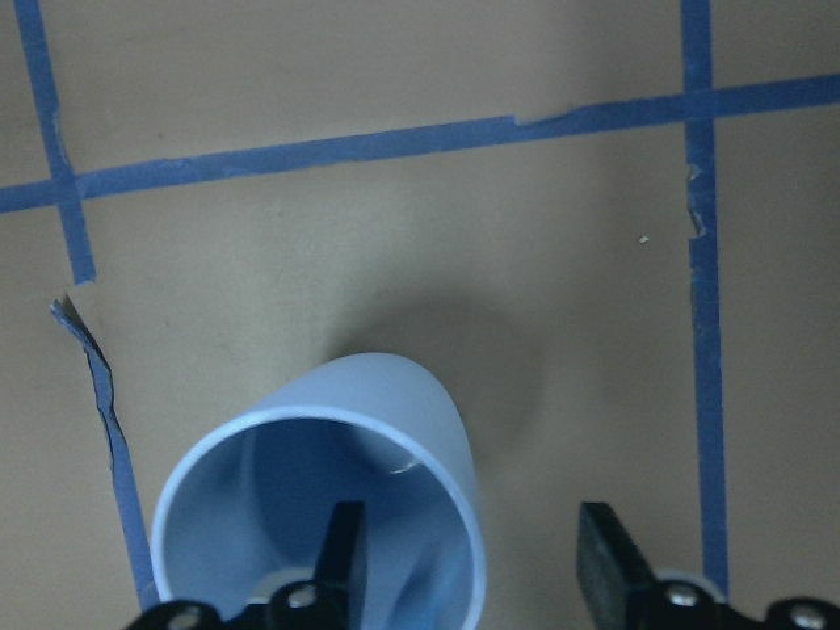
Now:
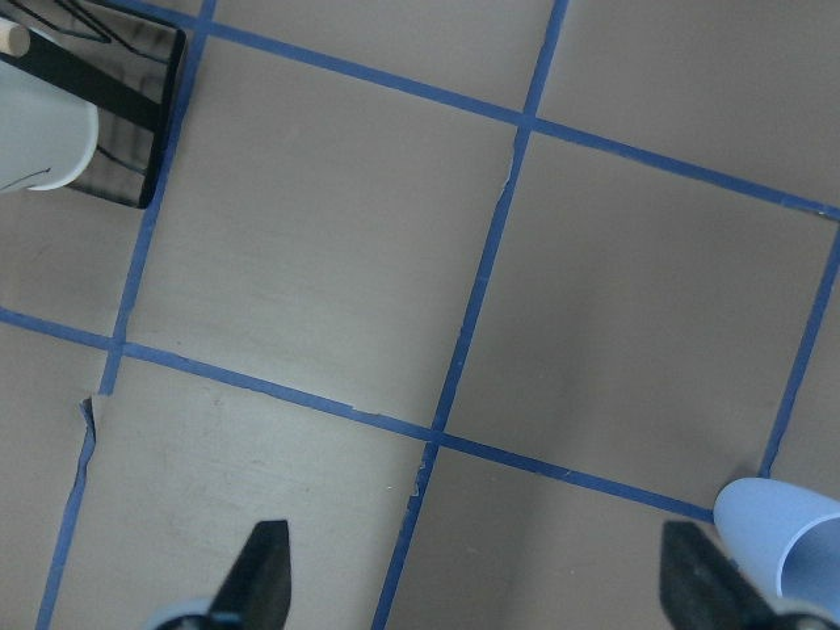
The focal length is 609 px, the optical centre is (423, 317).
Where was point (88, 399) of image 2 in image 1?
[64, 299]
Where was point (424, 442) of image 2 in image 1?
[681, 125]
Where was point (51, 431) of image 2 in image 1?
[36, 375]
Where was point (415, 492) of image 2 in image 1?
[698, 230]
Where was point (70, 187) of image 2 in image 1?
out of view
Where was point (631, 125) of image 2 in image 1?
out of view
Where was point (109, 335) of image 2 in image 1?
[46, 175]
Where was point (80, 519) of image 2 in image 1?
[144, 498]
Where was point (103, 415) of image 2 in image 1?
[99, 316]
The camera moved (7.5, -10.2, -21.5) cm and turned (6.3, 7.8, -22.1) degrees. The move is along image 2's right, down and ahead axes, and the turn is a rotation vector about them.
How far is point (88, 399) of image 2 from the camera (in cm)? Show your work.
In image 1: (64, 299)
Lens distortion: small
Corrected for the turn = (64, 299) rotated by (-6.3, -7.8, 22.1) degrees = (-28, 204)
Parallax in y = 204 - 399 = -195 px
Pixels from centre = 204 - 317 = -113 px
Depth = (focal length * move down - pixels from centre * move ahead) / parallax = (609 * (-10.2) - (-113) * (-21.5)) / (-195) = (-6211.8 - 2429.5) / (-195) = -8641.3 / (-195) = 44.3 cm
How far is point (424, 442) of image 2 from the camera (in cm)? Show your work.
In image 1: (681, 125)
Lens distortion: small
Corrected for the turn = (681, 125) rotated by (-6.3, -7.8, 22.1) degrees = (622, 290)
Parallax in x = 622 - 424 = 198 px
Pixels from centre = 622 - 423 = 199 px
Depth = (focal length * move right - pixels from centre * move ahead) / parallax = (609 * 7.5 - 199 * (-21.5)) / 198 = (4567.5 - (-4278.5)) / 198 = 8846 / 198 = 44.7 cm
